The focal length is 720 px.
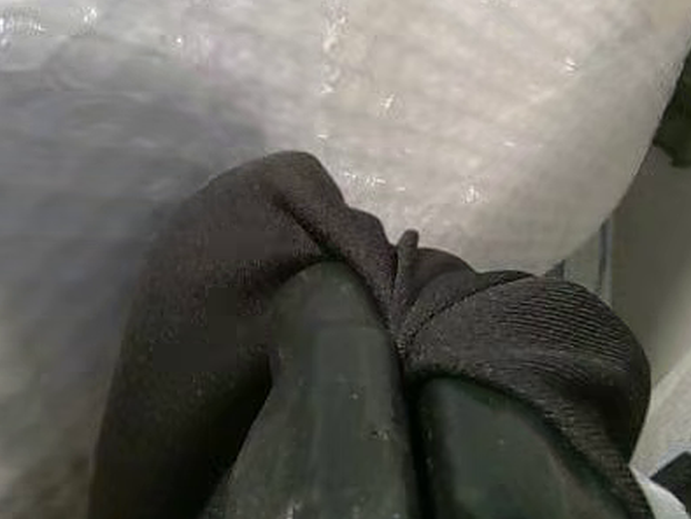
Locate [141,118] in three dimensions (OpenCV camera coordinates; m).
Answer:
(-0.032, -0.023, 0.110)

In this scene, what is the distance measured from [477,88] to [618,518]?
0.135 metres

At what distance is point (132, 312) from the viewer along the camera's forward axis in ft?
0.341

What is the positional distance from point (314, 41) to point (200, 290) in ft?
0.188

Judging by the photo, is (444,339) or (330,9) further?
(330,9)

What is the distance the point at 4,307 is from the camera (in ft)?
0.365

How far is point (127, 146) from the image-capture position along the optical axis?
0.111 meters

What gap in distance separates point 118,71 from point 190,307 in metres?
0.037

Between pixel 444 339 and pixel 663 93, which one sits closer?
pixel 444 339

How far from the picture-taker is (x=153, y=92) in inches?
4.30

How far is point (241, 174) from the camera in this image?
10.1 centimetres

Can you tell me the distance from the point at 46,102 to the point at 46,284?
0.104 feet

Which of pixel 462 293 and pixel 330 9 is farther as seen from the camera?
pixel 330 9

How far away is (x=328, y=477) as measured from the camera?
0.060 m

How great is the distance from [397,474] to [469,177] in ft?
0.495

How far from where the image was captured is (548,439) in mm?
69

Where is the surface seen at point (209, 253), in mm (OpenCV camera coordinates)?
(-19, -1, 99)

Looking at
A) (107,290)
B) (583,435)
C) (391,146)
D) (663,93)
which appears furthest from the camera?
(663,93)

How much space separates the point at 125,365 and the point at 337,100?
71 mm

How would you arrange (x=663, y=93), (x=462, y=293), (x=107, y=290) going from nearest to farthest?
(x=462, y=293) < (x=107, y=290) < (x=663, y=93)

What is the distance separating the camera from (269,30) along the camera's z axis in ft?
0.395

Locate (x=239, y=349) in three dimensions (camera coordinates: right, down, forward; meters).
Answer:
(-0.015, 0.013, 0.098)

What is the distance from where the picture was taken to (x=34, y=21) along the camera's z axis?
0.090 meters
